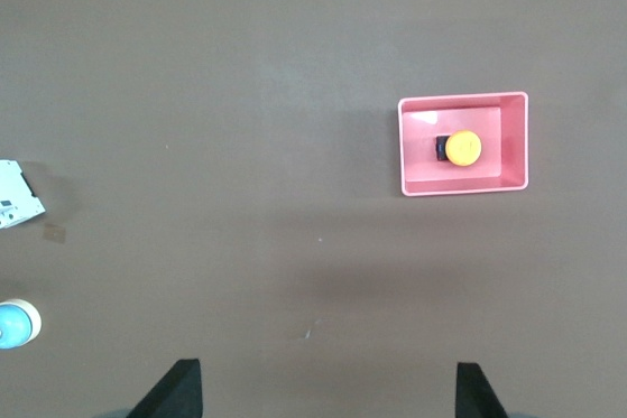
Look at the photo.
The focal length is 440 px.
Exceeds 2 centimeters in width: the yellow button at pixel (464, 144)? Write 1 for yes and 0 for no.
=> 1
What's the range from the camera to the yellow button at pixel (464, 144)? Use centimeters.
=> 47.4 centimeters
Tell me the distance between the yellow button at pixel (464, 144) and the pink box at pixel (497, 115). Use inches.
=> 4.0 inches
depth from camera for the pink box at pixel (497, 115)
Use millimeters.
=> 544 millimeters
